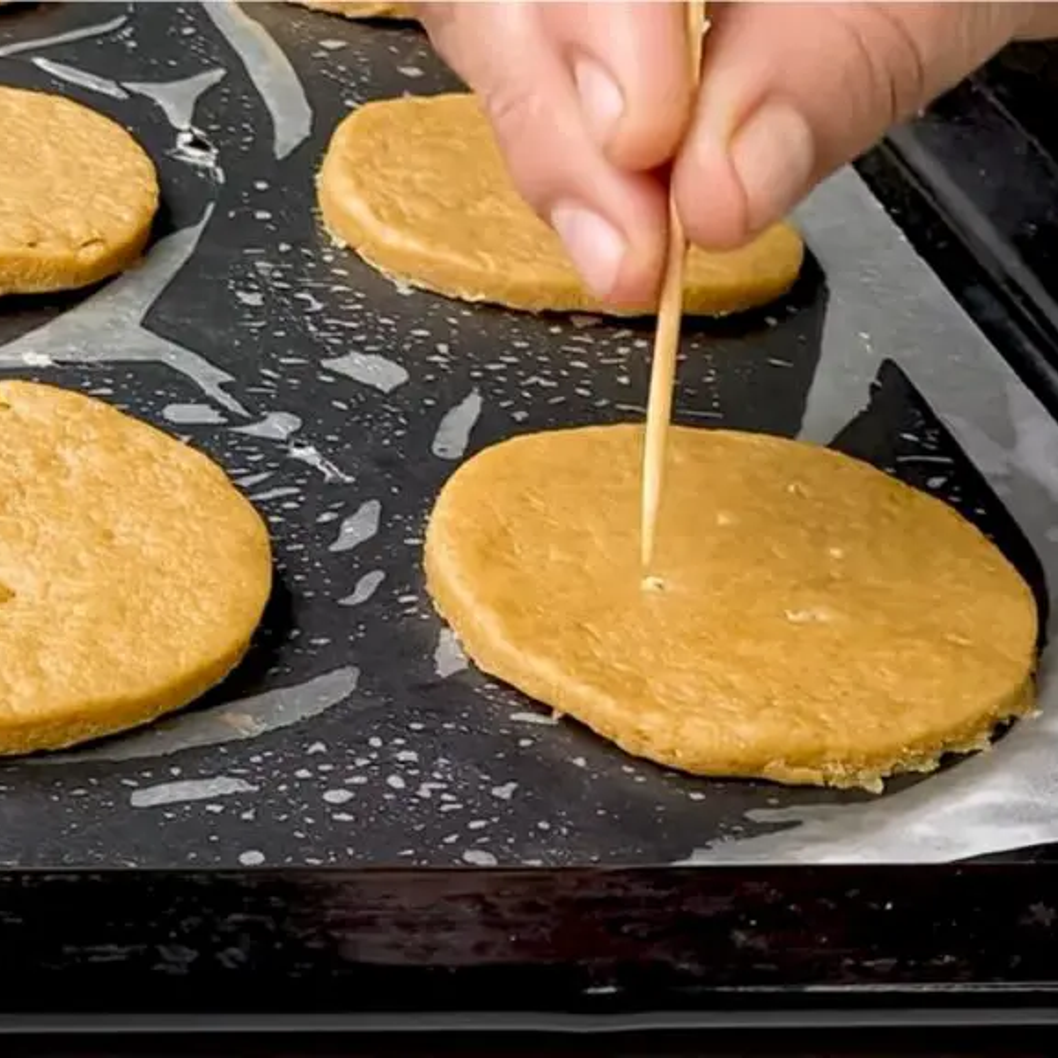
(1) Would you say the raw cookie dough round at (735, 607) sits under 600 mm away from the camera? Yes or no?
Solution: Yes.
(2) Tell me which of the surface at (116, 188) and the surface at (335, 781) sits nearer to the lens.
Solution: surface at (335, 781)
(3) Give the depth of the surface at (13, 741) relative to the camera. Use mm. Roughly is fine. Just the number.
Solution: 301
